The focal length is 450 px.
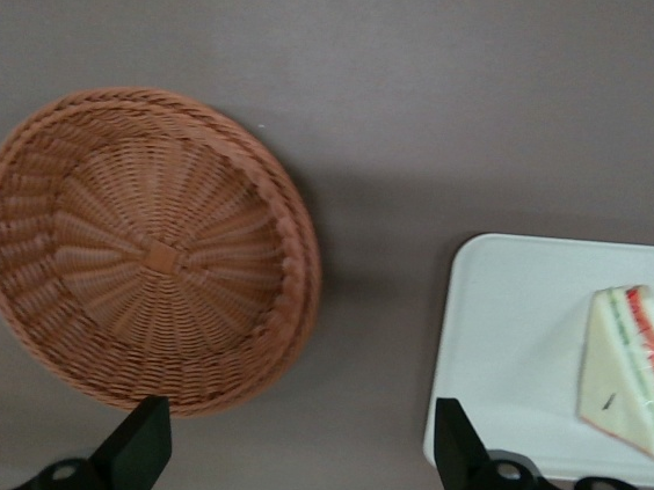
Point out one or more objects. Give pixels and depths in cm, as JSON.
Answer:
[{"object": "basket", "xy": [151, 247], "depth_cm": 42.0}]

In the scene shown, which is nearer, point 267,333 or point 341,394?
point 267,333

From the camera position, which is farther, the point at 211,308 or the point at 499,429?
the point at 499,429

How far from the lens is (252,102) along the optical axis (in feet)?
1.282

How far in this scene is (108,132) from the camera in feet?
1.251

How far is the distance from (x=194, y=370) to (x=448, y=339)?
0.831 ft

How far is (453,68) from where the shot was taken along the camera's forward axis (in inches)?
14.71

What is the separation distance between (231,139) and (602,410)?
0.408 m

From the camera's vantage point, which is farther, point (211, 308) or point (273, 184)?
point (211, 308)

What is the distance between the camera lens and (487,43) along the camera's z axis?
14.44 inches

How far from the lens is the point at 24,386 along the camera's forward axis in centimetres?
48.9

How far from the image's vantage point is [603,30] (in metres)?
0.358

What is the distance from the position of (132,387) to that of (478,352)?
33.9cm

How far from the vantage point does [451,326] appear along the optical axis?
435 mm

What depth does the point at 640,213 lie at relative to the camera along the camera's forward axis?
1.298 ft

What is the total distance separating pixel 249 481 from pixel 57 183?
0.373 m

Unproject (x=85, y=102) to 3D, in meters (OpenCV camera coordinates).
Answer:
(-0.182, -0.107, 0.345)

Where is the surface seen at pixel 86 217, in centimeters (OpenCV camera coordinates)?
(-22.0, -2.5, 41.7)
